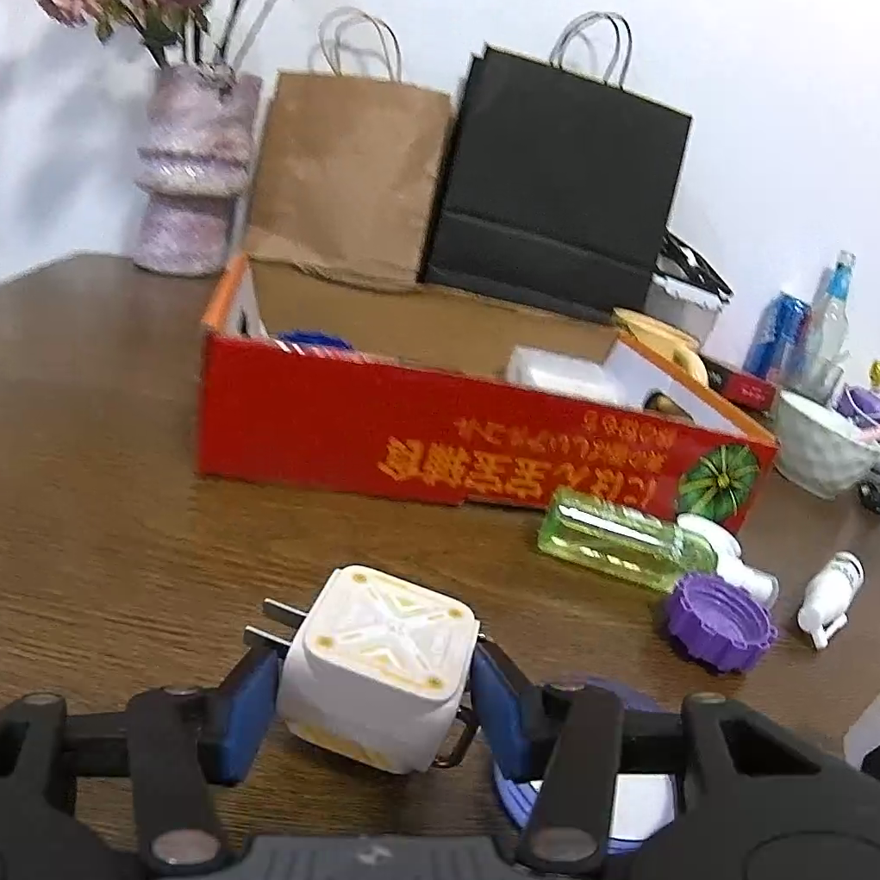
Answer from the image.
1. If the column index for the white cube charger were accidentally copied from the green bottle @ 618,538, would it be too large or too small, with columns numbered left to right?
too large
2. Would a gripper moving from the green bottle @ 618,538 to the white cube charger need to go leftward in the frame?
yes
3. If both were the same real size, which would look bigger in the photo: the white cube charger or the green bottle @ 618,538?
the white cube charger
